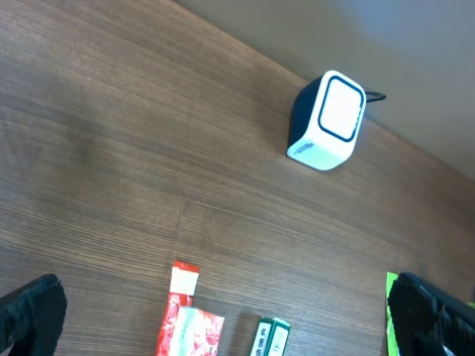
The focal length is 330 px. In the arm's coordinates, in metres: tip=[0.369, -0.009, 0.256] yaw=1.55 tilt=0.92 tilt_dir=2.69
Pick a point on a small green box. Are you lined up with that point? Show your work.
Small green box: pixel (274, 329)
Spot straight below the gripper: (94, 292)
Offset right in the image ≈ 0.194 m
Offset up in the image ≈ -0.036 m
Image right, in the arm's axes = (cos(yaw), sin(yaw)) = (cos(1.55), sin(1.55)) = (0.021, 1.000)
Image up, in the arm's axes = (-sin(yaw), cos(yaw)) = (-1.000, 0.021)
Move = offset right × image right + offset up × image up = 0.194 × (0.021, 1.000) + (-0.036) × (-1.000, 0.021) = (0.040, 0.193) m
Goal = tip + move = (0.369, -0.009) + (0.040, 0.193) = (0.409, 0.184) m
Length of the move = √(0.040² + 0.193²) = 0.197 m
Lined up (within 0.02 m)? 0.197 ≥ 0.02, so no
